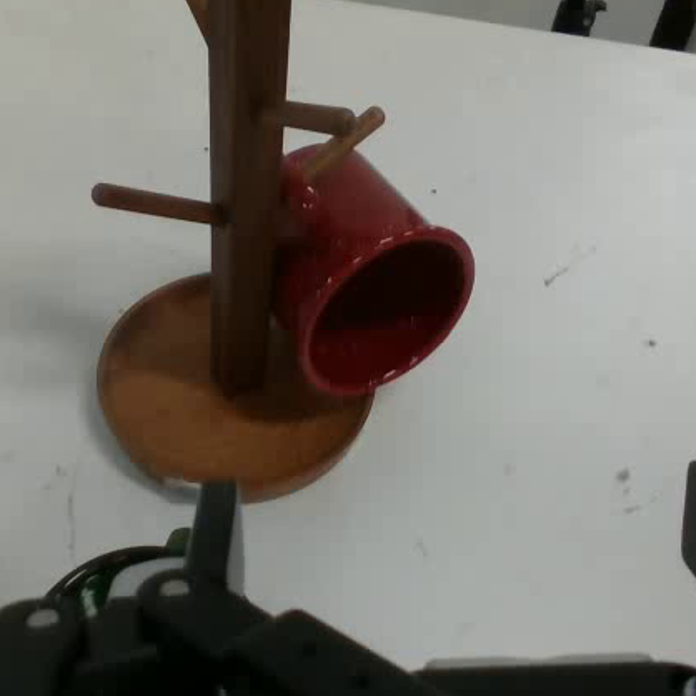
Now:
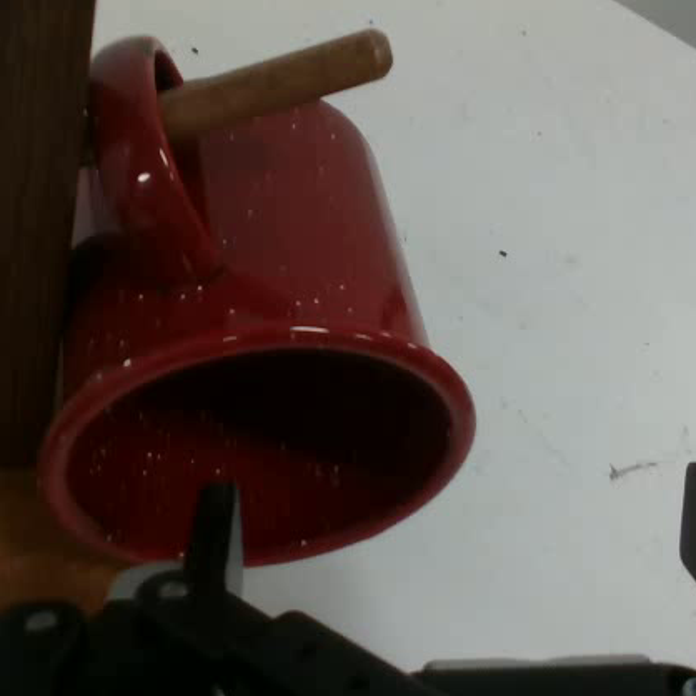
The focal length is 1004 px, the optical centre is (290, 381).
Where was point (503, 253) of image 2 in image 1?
[432, 191]
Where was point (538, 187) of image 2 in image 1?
[434, 146]
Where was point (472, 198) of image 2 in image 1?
[400, 168]
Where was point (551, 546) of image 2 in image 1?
[530, 332]
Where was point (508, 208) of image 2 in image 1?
[423, 165]
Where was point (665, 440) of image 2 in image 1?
[566, 256]
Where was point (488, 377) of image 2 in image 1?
hidden
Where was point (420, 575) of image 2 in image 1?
[469, 371]
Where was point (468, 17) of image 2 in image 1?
[345, 61]
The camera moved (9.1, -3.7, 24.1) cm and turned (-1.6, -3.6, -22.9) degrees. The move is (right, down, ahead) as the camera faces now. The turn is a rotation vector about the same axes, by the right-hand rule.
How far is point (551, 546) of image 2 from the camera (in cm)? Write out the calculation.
Match in image 1: (530, 332)
Lens distortion: small
Corrected for the turn = (530, 332) rotated by (1.6, 3.6, 22.9) degrees = (602, 415)
Disparity in y = 415 - 546 = -131 px
Pixels from centre = 415 - 381 = 34 px
Depth = (focal length * move down - pixels from centre * move ahead) / disparity = (1004 * (-3.7) - 34 * 24.1) / (-131) = (-3714.8 - 819.4) / (-131) = -4534.2 / (-131) = 34.6 cm
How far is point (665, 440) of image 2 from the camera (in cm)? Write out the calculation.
Match in image 1: (566, 256)
Lens distortion: small
Corrected for the turn = (566, 256) rotated by (1.6, 3.6, 22.9) degrees = (668, 358)
Disparity in y = 358 - 440 = -82 px
Pixels from centre = 358 - 381 = -23 px
Depth = (focal length * move down - pixels from centre * move ahead) / disparity = (1004 * (-3.7) - (-23) * 24.1) / (-82) = (-3714.8 - (-554.3)) / (-82) = -3160.5 / (-82) = 38.5 cm
